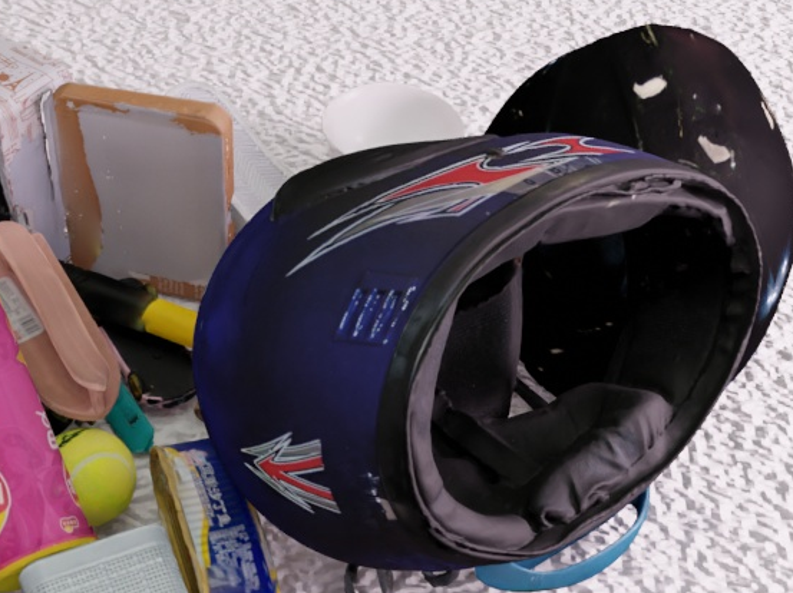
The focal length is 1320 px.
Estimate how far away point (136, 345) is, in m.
0.946
